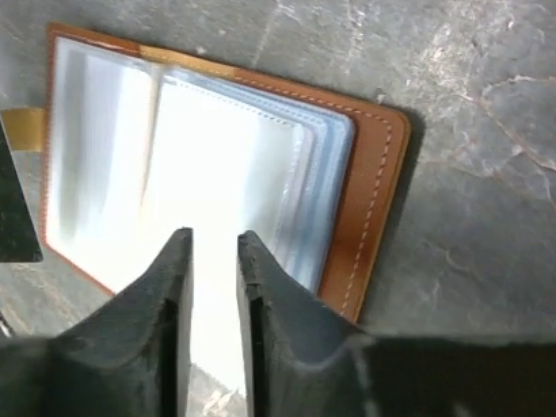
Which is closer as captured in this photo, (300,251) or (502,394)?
(502,394)

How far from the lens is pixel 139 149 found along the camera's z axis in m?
0.185

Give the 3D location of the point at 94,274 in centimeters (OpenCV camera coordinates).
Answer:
(-7.7, 2.7, 21.7)

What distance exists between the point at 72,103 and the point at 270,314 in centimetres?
15.2

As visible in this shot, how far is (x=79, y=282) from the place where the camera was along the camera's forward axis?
0.804 feet

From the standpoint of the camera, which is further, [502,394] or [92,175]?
[92,175]

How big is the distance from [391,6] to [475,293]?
0.240 ft

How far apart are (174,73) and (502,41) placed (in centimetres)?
9.8

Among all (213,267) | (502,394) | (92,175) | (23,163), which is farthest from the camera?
(23,163)

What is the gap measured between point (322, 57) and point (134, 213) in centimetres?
9.1

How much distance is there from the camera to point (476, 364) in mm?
35

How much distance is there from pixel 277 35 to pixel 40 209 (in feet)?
0.541

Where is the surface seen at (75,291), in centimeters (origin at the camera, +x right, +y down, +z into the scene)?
(-9.8, 4.0, 24.9)

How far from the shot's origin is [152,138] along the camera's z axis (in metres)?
0.180

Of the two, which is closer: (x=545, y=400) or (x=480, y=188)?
(x=545, y=400)

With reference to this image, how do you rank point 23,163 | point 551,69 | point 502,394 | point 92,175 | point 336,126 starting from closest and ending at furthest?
point 502,394 → point 551,69 → point 336,126 → point 92,175 → point 23,163

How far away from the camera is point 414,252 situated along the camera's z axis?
0.142 metres

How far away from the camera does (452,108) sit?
0.423ft

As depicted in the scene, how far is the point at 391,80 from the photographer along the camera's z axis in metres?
0.136

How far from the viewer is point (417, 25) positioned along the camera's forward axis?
13.0 centimetres

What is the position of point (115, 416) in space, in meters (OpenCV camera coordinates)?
(-0.015, 0.020, 0.049)

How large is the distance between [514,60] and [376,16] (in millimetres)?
35

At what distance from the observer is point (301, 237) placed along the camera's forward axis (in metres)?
0.151
